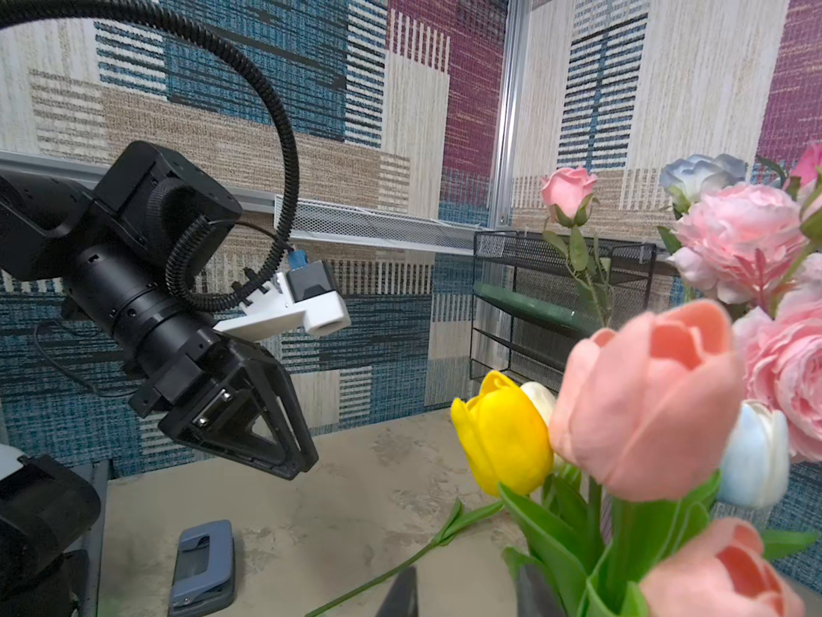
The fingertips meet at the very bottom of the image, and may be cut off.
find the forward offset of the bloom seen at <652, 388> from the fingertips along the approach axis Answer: 0.006m.
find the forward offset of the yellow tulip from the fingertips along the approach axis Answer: 0.063m.
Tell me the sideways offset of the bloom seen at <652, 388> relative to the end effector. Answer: Right by 0.034m.
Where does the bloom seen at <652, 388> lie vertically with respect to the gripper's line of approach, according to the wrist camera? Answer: Up by 0.049m.
